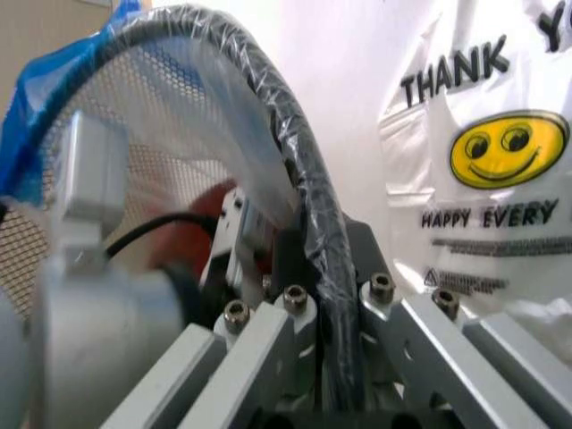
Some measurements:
**Question:** Does the spot at pixel (86, 88) lie farther from the camera than the spot at pixel (456, 112)?
**Answer:** No.

**Question:** Depth of the spot at pixel (493, 140) from the viewer, in cm?
**Answer:** 33.0

**Question:** What's the distance from my viewpoint to the spot at pixel (381, 313), in cm?
**Answer:** 8.6

**Question:** At what distance from the camera does the spot at pixel (267, 42) appear, in cm?
**Answer:** 58.9

**Question:** Is the spot at pixel (153, 61) farther from the camera than the spot at pixel (501, 154), or is it the other way around?
**Answer:** spot at pixel (501, 154)

**Question:** need distance the spot at pixel (381, 313) to the spot at pixel (86, 88)
Give it in cm.
**Answer:** 16.1

**Question:** Report the point-to-point distance between the spot at pixel (493, 140) and the spot at pixel (153, 61). Give it in cm.
**Answer:** 36.0

